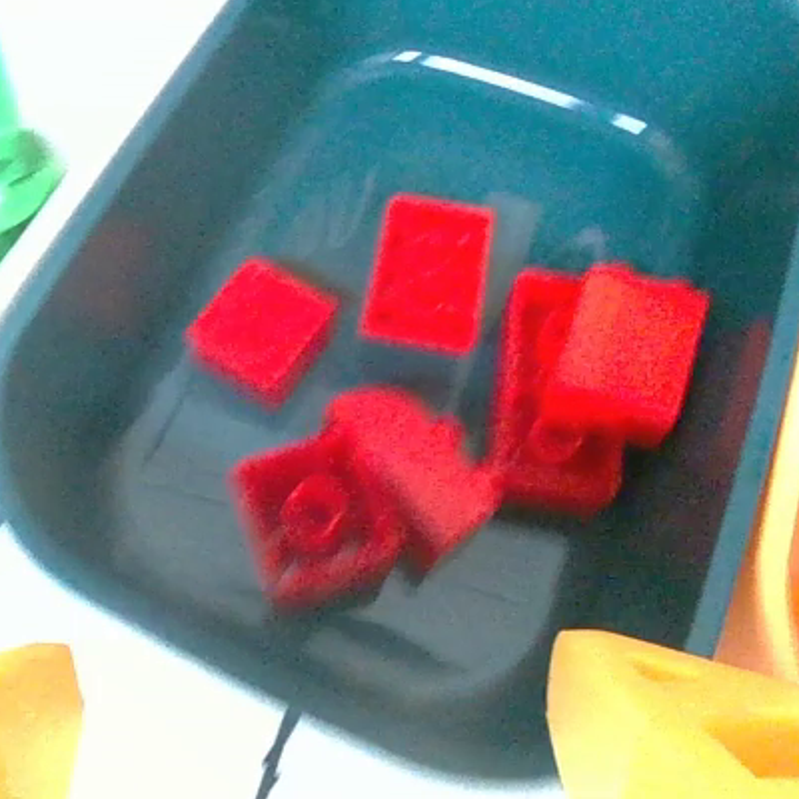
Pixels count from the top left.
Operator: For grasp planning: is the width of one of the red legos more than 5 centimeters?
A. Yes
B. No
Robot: B. No
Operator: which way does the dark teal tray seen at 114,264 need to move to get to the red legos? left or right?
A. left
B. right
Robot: B. right
